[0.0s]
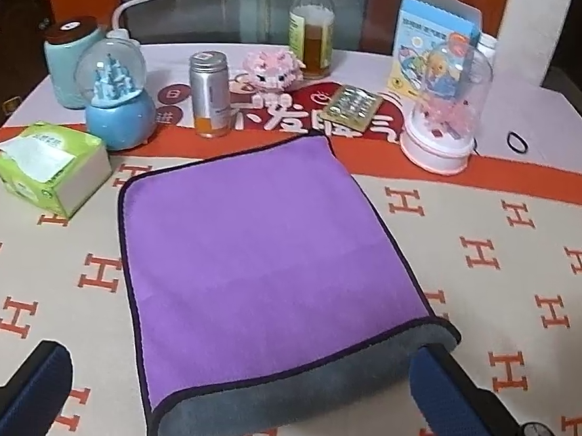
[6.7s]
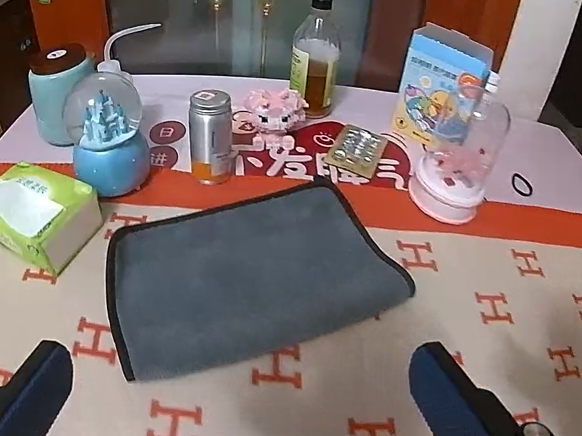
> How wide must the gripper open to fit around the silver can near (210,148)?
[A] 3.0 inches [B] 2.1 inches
[B]
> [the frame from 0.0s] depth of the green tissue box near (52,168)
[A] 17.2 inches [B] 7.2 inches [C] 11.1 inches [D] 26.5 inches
[A]
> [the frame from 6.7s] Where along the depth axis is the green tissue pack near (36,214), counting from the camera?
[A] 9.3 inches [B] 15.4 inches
[B]
